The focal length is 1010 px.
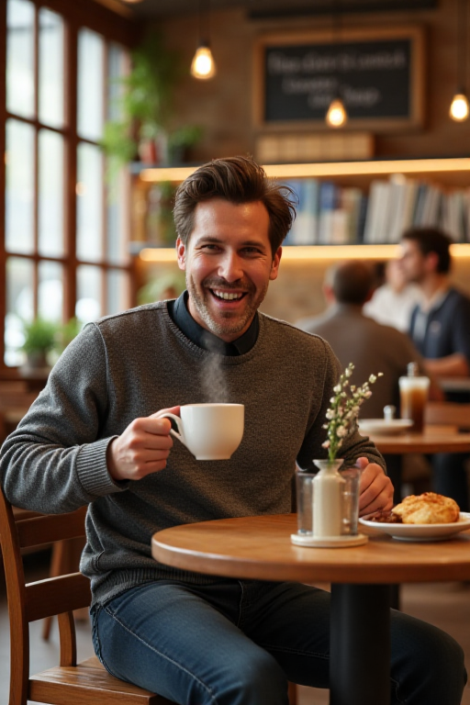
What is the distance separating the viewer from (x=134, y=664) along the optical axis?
163cm

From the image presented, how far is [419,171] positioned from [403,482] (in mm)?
2605

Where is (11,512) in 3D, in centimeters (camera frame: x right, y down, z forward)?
(-39, 28, 178)

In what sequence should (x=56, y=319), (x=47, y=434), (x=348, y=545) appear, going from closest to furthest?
(x=348, y=545), (x=47, y=434), (x=56, y=319)

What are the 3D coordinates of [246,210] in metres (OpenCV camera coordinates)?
(0.02, -0.26, 1.83)

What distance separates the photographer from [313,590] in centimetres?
188

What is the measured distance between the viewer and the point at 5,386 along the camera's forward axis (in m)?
4.89

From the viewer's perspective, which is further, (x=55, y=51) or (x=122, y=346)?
(x=55, y=51)

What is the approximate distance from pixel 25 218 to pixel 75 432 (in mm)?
4300

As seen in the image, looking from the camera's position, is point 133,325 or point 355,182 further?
point 355,182

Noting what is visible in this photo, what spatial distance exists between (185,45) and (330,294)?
3.41 metres

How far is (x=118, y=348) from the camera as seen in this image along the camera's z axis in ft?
6.03

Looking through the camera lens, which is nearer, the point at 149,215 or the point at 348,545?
the point at 348,545

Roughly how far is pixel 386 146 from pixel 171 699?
5.54m

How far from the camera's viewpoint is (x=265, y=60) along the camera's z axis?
6895mm

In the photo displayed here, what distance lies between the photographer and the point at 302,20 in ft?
22.4

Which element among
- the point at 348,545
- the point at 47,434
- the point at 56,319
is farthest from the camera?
the point at 56,319

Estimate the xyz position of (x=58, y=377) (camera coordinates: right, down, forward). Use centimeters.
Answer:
(-31, 4, 178)

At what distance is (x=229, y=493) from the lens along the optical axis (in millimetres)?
1809

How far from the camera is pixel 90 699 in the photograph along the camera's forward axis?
5.52 ft

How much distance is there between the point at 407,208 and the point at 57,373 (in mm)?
4925

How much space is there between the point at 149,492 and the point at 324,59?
5.51 m

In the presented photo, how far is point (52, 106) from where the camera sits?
6137mm
